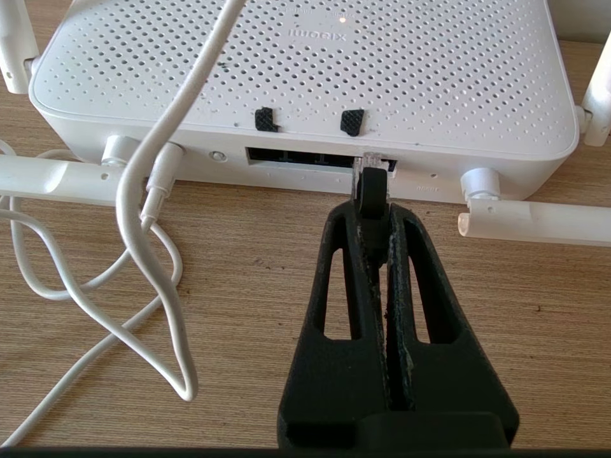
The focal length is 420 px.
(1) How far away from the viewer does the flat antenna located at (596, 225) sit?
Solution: 0.159 m
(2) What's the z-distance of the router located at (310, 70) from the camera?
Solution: 0.182 m
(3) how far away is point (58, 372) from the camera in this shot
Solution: 0.165 m
